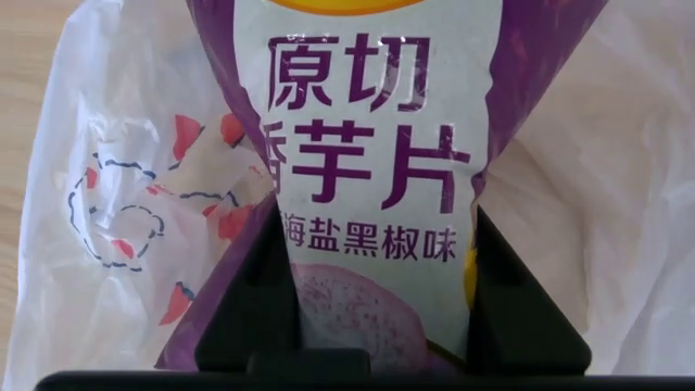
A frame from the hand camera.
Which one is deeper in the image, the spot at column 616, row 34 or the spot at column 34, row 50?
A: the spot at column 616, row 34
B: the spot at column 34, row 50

B

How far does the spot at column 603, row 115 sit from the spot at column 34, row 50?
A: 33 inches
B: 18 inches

B

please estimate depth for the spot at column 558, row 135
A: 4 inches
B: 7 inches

B

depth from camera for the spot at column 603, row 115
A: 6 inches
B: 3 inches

A

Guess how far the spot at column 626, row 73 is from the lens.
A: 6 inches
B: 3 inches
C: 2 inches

A

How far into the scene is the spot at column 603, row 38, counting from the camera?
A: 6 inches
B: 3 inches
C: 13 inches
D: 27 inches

A

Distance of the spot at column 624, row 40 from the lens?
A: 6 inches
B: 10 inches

A

